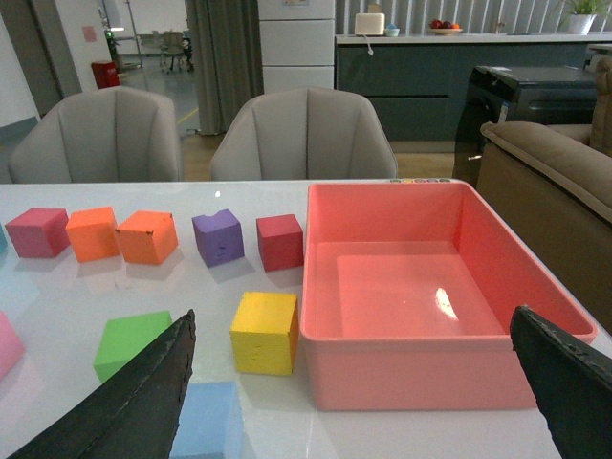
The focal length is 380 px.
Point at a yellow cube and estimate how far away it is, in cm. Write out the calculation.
Pixel: (264, 330)
Edges: (262, 373), (266, 293)
Span in the image = sqrt((266 - 262)^2 + (373 - 293)^2) = 80 px
Actual span ≈ 8.4 cm
Depth = focal length * actual span / span in the image = 380 * 8.4 / 80 = 39.9 cm
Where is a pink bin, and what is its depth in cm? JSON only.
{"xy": [417, 274], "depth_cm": 54.8}
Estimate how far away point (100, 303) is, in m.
0.515
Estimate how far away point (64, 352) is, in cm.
44.0
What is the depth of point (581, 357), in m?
0.077
